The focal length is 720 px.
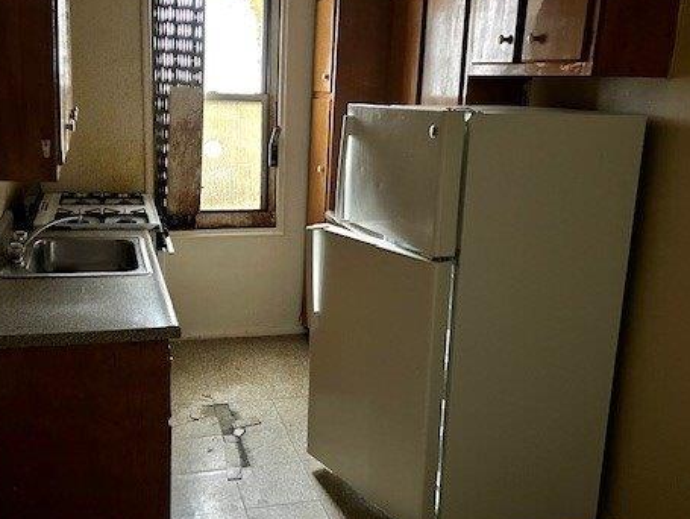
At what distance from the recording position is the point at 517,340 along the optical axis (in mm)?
2390

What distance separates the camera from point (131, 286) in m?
2.36

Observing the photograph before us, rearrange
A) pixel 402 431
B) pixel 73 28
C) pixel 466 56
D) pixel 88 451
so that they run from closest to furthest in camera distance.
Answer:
pixel 88 451
pixel 402 431
pixel 466 56
pixel 73 28

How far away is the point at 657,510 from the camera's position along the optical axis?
95.1 inches

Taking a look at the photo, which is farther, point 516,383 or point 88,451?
point 516,383

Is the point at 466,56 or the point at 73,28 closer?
the point at 466,56

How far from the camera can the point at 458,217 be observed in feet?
7.32

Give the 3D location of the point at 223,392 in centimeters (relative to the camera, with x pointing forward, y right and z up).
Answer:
(356, -60, -66)

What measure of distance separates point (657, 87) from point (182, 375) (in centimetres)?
256

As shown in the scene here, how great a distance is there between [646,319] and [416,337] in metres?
0.77

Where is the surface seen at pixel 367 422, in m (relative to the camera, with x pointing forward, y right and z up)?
(2.57, 0.08, -0.57)

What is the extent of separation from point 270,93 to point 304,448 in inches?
81.2

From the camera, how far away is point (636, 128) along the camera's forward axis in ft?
7.71

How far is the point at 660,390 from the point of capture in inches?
94.6

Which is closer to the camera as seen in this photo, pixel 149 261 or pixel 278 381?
pixel 149 261

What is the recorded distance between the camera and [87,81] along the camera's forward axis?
3745 mm

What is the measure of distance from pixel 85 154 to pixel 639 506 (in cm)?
306

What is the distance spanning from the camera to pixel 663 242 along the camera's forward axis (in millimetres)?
2366

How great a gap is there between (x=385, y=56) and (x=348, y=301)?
1.78m

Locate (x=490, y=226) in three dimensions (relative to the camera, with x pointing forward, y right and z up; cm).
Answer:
(227, 45, 10)

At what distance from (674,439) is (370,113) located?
1423 mm

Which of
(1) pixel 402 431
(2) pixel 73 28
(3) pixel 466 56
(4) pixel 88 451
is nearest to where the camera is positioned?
(4) pixel 88 451

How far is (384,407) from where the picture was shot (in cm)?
249
